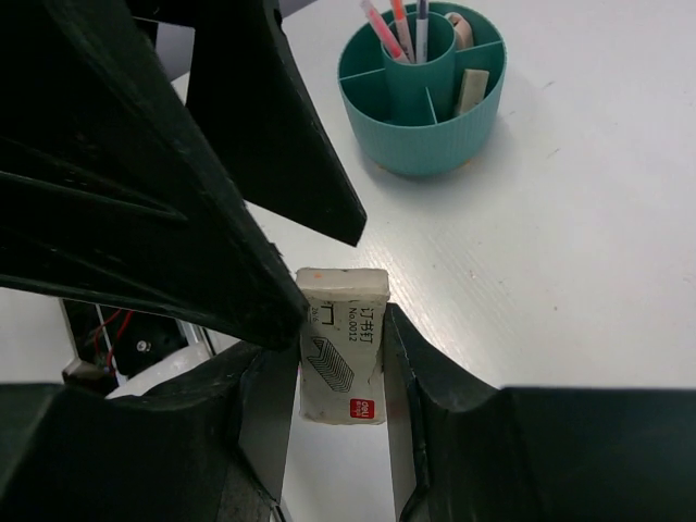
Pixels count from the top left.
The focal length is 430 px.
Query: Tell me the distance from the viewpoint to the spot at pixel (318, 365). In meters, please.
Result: 0.095m
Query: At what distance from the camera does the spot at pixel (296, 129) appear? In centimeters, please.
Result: 14.7cm
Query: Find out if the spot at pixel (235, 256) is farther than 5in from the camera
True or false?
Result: false
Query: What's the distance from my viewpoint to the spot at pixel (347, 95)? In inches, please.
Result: 15.6in
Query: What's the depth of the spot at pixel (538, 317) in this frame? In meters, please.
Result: 0.367m
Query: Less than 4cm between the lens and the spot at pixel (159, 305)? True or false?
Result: false
